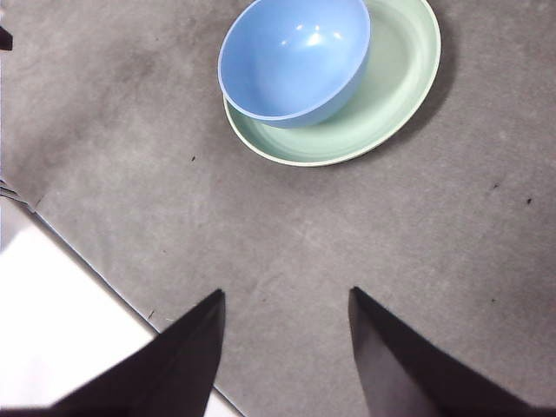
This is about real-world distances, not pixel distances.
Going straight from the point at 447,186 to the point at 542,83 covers 11 cm.
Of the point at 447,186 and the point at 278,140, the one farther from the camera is the point at 278,140.
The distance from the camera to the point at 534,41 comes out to 31 cm.
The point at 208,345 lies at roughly 10 cm from the camera.
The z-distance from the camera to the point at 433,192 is 31 cm.
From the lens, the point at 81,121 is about 48 cm away.
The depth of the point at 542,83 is 30 cm.
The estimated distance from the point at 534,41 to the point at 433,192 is 15 cm.
